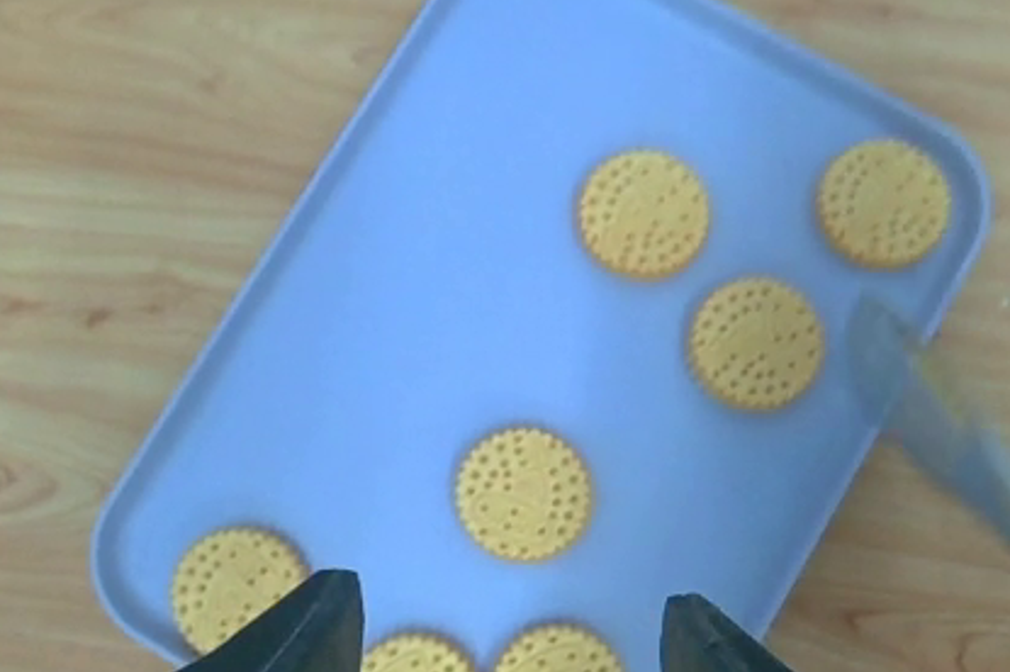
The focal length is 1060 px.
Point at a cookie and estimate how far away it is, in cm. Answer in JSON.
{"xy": [641, 193], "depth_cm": 38.6}
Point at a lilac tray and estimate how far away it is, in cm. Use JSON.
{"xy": [427, 327], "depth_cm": 38.6}
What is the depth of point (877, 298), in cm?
38.5
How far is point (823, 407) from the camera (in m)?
0.38
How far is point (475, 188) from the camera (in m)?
0.39
